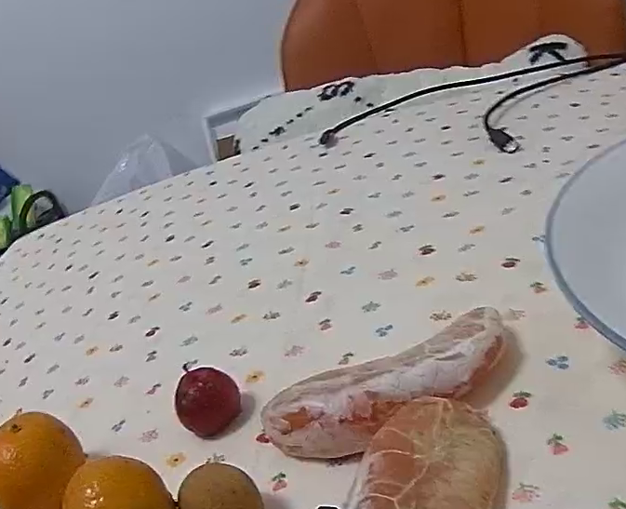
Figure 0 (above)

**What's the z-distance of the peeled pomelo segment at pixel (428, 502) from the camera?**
approximately 16.1 centimeters

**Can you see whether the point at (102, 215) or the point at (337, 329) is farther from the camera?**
the point at (102, 215)

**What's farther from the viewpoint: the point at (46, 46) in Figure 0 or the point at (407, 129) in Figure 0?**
the point at (46, 46) in Figure 0

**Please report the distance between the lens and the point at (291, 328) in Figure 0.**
approximately 29.8 centimeters

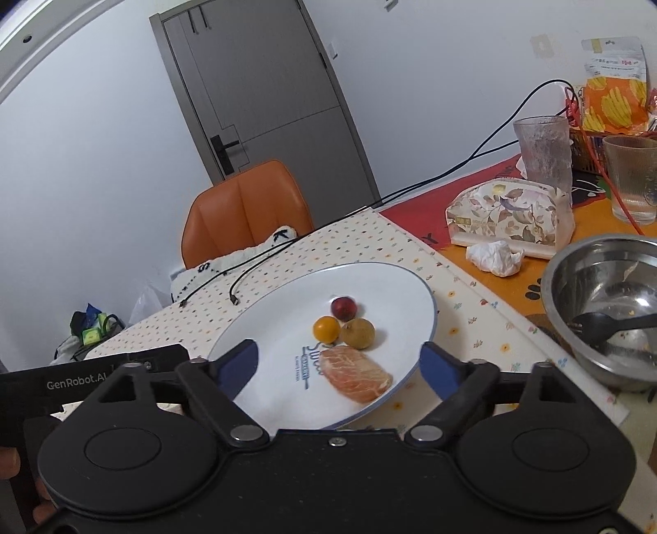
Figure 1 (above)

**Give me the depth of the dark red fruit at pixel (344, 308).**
approximately 29.0 centimeters

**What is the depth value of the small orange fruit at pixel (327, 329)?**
approximately 26.8 centimeters

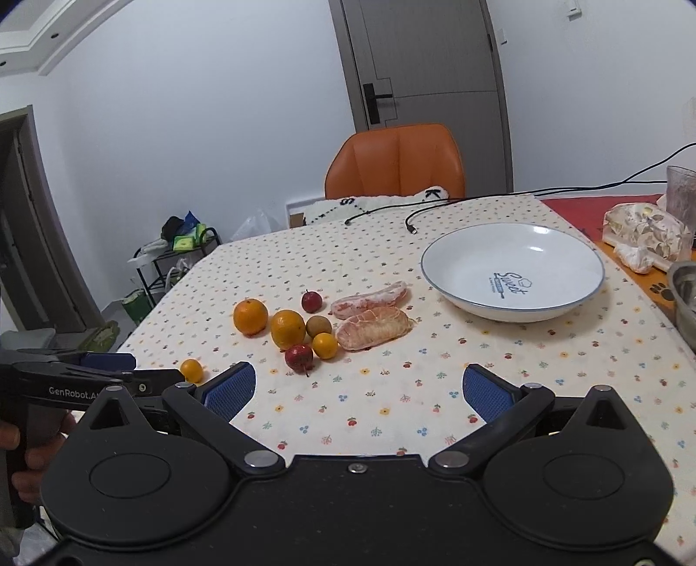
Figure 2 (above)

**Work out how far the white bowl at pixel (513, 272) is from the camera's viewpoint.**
approximately 35.8 centimeters

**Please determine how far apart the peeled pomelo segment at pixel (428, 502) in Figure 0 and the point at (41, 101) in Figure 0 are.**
approximately 192.7 centimeters

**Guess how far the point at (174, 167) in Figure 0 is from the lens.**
approximately 168.4 centimeters

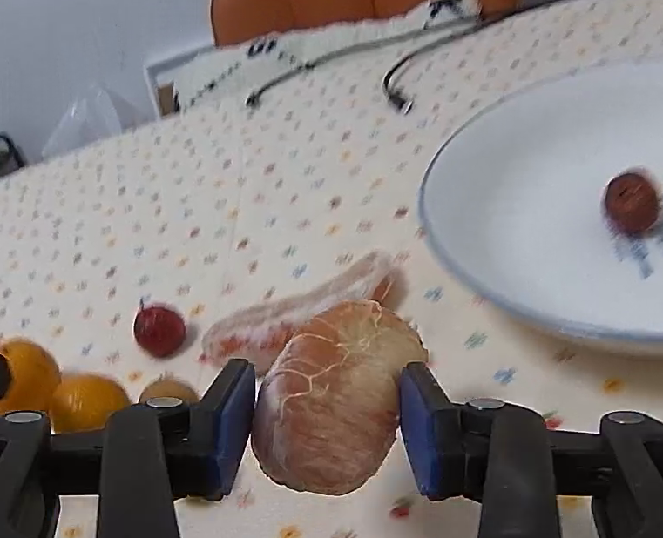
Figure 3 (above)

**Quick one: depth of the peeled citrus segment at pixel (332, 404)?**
approximately 12.4 centimeters

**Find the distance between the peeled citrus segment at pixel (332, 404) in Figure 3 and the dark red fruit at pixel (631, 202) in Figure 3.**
approximately 18.1 centimeters

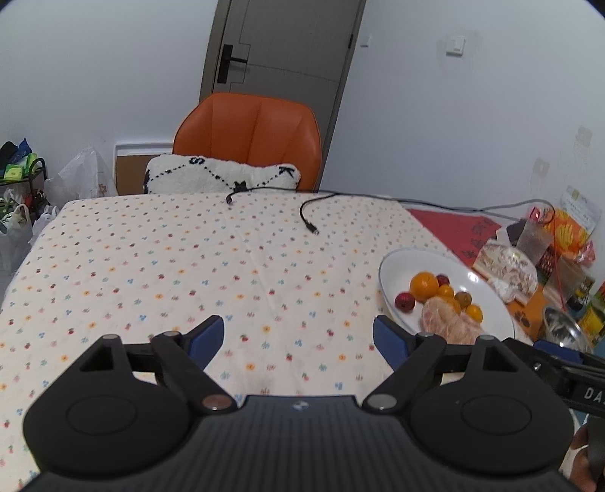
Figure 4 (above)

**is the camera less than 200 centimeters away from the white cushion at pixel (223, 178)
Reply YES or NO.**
YES

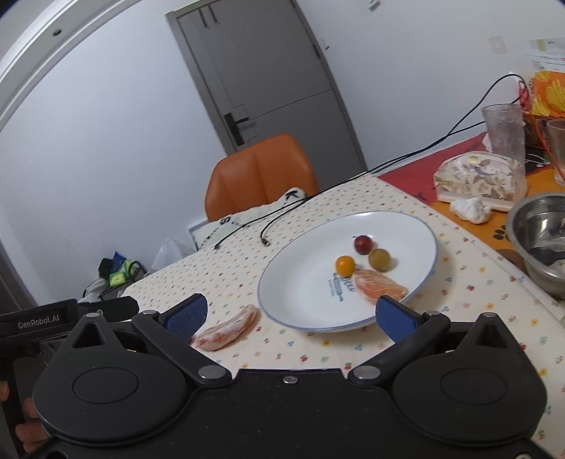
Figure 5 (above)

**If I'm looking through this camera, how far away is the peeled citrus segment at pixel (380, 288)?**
approximately 23.5 centimeters

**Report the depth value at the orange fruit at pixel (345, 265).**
approximately 30.1 centimeters

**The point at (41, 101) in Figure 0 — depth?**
approximately 183.7 centimeters

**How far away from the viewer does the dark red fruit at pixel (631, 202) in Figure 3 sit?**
approximately 24.6 centimeters

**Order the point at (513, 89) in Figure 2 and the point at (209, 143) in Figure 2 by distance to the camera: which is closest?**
the point at (513, 89) in Figure 2

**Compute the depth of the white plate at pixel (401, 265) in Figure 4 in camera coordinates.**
approximately 36.8 centimeters

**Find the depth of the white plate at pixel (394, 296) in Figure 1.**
approximately 27.1 centimeters

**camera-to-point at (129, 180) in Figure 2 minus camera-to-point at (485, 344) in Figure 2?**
approximately 151.5 centimeters

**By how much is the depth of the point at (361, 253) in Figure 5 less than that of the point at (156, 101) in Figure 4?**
93.7 centimeters

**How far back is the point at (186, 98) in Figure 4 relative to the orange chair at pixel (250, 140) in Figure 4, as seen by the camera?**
approximately 45.7 centimeters

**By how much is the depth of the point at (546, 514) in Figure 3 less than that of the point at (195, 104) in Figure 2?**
150.6 centimeters

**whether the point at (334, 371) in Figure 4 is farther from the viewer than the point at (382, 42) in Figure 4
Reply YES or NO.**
NO

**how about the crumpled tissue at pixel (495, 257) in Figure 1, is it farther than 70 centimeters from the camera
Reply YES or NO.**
NO

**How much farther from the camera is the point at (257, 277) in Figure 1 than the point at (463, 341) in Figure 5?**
44.0 centimeters

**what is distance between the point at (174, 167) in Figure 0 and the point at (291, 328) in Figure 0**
approximately 144.7 centimeters

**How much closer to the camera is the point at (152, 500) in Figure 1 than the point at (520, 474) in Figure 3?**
4.5 centimeters

